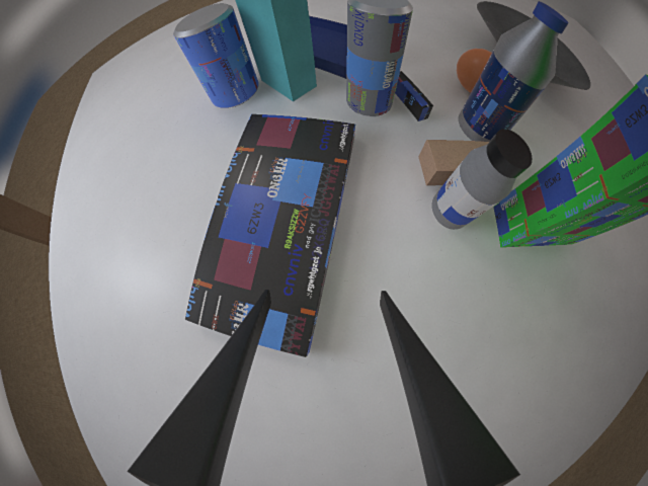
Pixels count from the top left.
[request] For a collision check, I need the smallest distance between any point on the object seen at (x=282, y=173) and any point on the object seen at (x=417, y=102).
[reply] 7.8 cm
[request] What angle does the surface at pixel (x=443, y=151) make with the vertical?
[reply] 90°
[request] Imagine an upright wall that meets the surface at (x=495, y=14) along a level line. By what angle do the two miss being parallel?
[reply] 49°
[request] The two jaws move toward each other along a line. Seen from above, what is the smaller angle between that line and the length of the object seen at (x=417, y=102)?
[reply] 65°
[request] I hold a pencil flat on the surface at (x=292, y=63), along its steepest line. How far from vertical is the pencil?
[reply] 0°
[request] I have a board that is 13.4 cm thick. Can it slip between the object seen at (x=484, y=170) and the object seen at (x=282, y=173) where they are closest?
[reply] no
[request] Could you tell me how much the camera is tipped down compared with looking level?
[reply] 76°
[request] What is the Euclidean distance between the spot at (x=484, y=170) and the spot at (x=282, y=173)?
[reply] 16.2 cm
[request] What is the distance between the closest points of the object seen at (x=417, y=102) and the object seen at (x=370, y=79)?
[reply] 1.2 cm
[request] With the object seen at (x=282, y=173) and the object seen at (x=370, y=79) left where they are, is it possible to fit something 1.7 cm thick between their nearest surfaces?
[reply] yes
